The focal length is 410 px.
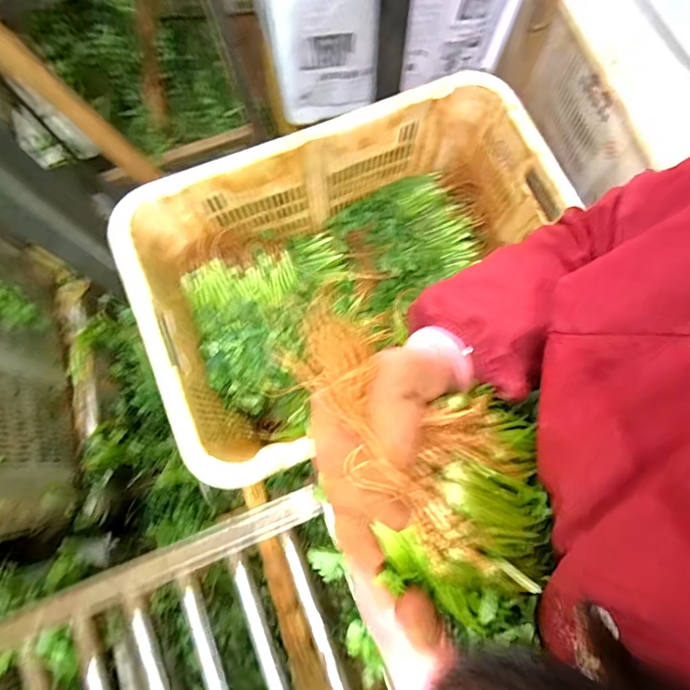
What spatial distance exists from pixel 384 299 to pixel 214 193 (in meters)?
0.394

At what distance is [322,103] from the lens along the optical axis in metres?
0.894

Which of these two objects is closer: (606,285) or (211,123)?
(606,285)

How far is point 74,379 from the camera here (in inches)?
37.25

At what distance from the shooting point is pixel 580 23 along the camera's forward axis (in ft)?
2.455

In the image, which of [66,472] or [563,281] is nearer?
[563,281]

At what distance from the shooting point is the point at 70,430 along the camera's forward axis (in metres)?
0.916

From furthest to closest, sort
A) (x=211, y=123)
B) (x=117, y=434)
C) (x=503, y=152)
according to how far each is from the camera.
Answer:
(x=211, y=123) > (x=117, y=434) > (x=503, y=152)

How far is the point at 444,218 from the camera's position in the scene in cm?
89.5

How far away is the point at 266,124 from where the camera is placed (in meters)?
1.710

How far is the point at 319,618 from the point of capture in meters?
0.445

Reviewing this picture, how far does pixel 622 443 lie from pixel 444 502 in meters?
0.089

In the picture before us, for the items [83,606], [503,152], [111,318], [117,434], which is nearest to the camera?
[83,606]

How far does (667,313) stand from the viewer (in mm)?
175

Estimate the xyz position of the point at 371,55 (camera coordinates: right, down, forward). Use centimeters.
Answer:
(5.2, -56.6, 80.0)

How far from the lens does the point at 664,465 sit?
171mm

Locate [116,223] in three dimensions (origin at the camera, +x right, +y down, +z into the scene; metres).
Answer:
(-0.342, -0.183, 0.613)

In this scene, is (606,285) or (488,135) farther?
(488,135)

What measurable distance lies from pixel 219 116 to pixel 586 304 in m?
1.915

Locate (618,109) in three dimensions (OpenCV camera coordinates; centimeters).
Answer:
(47.5, -40.8, 71.0)

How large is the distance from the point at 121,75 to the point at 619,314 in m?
1.868

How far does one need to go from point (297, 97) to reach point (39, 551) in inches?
40.96
